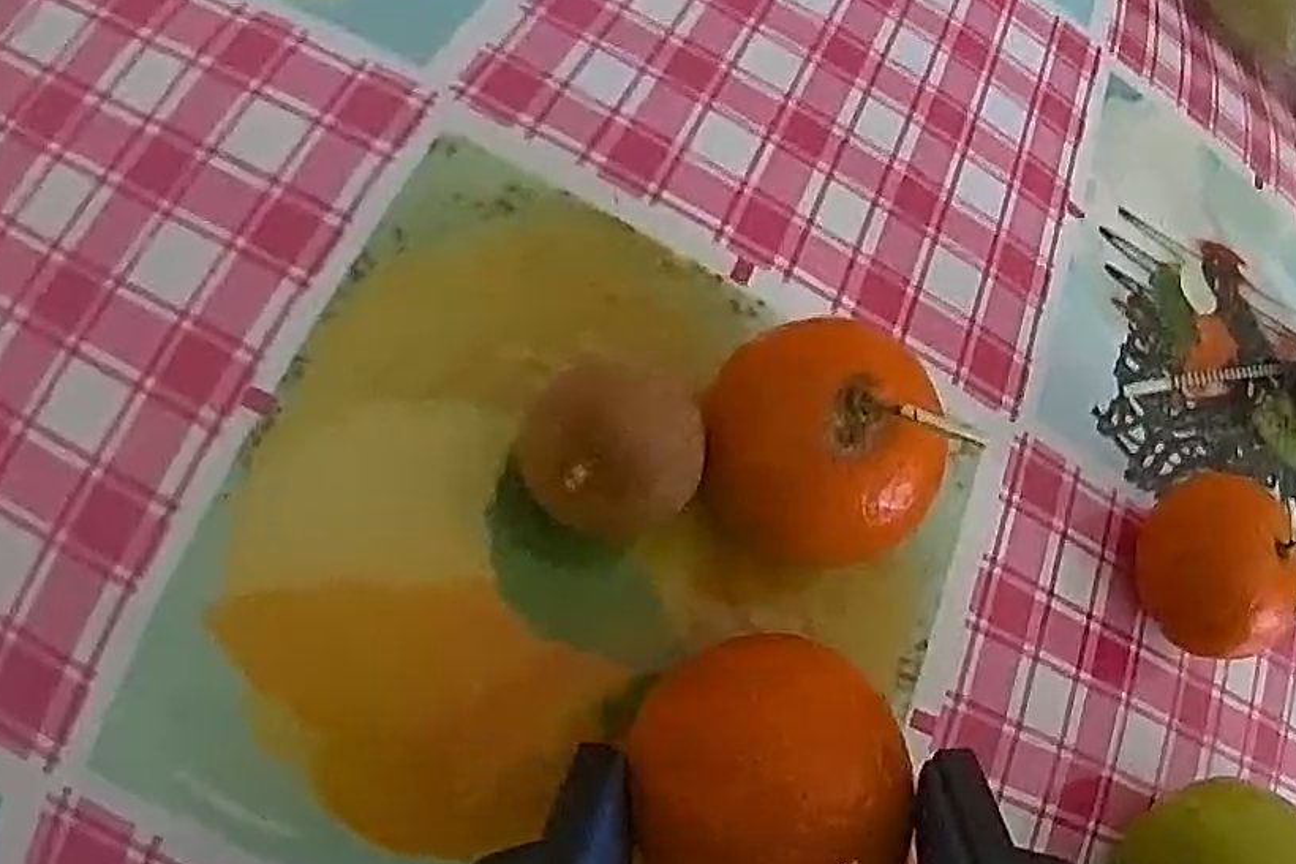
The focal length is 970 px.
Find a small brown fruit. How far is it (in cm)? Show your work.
Pixel: (610, 439)
Endpoints: (525, 418), (699, 482)
Size in pixels = √((699 - 525)² + (482 - 418)²) = 185 px
True size ≈ 2.6 cm
Distance from the camera = focal length · true size / size in pixels = 970 · 2.6 / 185 = 13.6 cm
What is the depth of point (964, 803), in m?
0.101
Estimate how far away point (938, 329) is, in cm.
18.4
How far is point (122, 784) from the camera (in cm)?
10.8
